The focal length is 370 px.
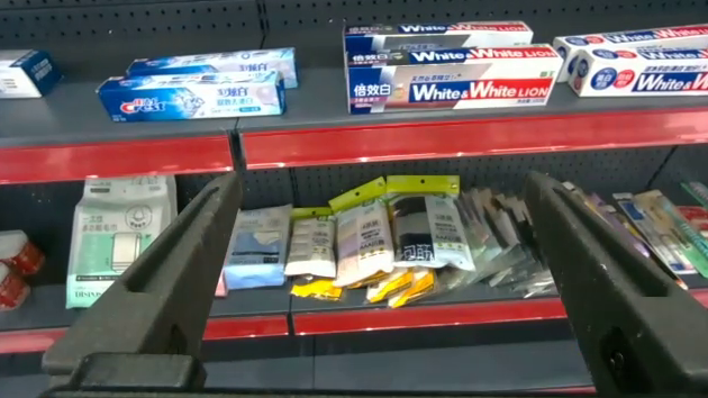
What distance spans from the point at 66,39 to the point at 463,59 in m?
0.649

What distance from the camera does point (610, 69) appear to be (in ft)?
1.356

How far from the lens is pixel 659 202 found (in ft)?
2.961

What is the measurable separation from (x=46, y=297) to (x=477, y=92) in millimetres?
877

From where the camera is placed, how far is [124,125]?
41.8cm

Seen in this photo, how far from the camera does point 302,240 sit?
0.780 metres

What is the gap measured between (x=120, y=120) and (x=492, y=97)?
16.61 inches

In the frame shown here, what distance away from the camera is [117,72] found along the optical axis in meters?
0.523

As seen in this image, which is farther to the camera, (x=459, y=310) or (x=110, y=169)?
(x=459, y=310)

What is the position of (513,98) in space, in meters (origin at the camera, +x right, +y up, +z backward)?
(0.177, 0.112, -0.411)

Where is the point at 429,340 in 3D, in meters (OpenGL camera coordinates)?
(0.218, -0.406, -1.069)

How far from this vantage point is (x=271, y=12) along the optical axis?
0.603m

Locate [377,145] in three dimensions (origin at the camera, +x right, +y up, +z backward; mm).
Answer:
(25, 59, -406)

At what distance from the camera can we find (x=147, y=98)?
407 millimetres

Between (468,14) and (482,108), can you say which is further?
(468,14)

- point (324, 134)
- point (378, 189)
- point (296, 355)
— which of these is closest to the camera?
point (324, 134)

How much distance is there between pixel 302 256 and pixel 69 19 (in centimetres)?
56.2

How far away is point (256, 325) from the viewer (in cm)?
71.0

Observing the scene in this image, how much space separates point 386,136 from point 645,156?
0.814 meters

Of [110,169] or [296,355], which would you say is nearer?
[110,169]

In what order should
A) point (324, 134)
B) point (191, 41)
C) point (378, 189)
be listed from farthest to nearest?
point (378, 189)
point (191, 41)
point (324, 134)

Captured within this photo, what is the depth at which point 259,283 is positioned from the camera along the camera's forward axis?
0.735 m

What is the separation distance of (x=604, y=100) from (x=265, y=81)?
1.262 feet
